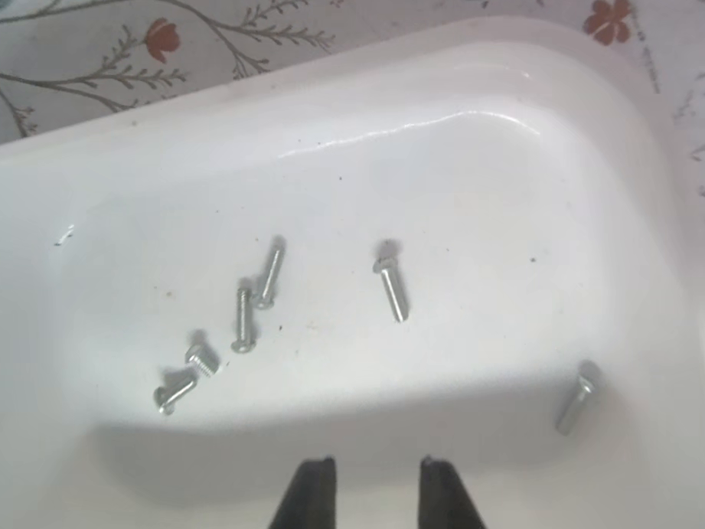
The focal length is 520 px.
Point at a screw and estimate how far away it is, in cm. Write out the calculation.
Position in the image: (383, 269)
Edges: (382, 257), (400, 321)
Size in the image = sqrt((400 - 382)^2 + (321 - 257)^2) = 66 px
True size ≈ 2.4 cm
Distance from the camera = focal length * true size / size in the image = 520 * 2.4 / 66 = 18.9 cm
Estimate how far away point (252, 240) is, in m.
0.208
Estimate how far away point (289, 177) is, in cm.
20.3
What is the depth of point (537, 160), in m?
0.188
